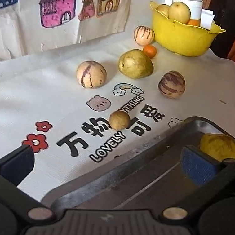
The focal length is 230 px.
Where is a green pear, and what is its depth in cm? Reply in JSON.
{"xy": [135, 64], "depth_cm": 40.9}
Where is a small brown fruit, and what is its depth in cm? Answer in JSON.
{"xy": [119, 120], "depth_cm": 30.4}
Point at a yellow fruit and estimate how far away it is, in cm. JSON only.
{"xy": [220, 146], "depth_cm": 25.0}
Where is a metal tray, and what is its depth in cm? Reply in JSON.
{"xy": [136, 174], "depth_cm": 25.1}
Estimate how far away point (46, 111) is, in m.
0.314
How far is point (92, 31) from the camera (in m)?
0.466
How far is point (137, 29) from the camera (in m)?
0.575
